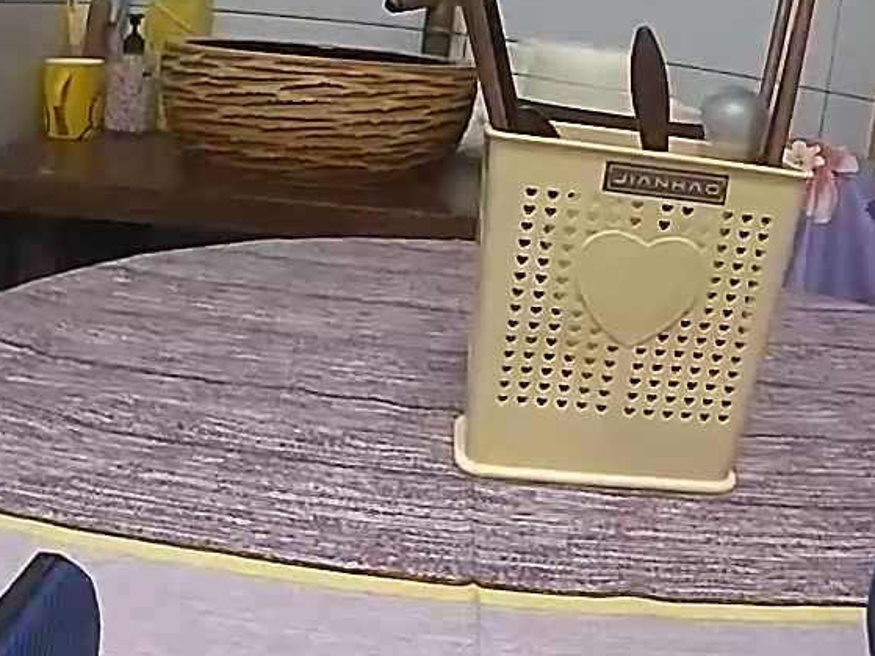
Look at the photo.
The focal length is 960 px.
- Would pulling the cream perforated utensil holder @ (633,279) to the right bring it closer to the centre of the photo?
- No
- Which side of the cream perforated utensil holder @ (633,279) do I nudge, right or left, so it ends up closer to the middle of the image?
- Right
